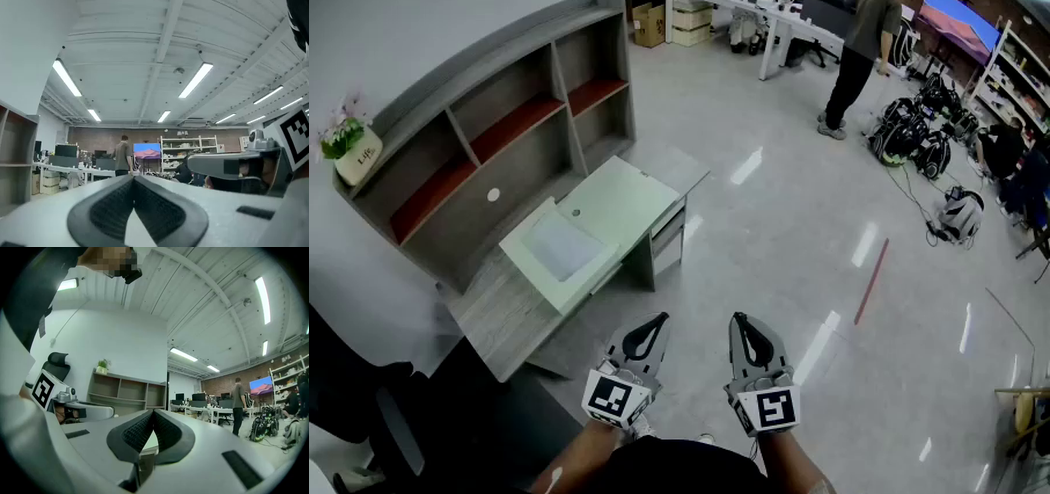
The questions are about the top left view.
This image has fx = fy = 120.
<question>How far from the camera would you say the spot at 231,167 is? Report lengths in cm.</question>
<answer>The spot at 231,167 sits about 13.1 centimeters away.</answer>
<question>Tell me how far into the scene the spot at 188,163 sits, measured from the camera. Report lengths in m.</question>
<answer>The spot at 188,163 sits about 0.174 meters away.</answer>
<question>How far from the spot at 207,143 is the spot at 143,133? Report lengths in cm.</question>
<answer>I'd say 304.7 centimeters.</answer>
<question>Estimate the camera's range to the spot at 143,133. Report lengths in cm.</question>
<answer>511.4 centimeters.</answer>
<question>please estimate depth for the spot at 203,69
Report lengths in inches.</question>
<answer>Roughly 76.5 inches.</answer>
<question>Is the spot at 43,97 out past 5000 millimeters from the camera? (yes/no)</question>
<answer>no</answer>
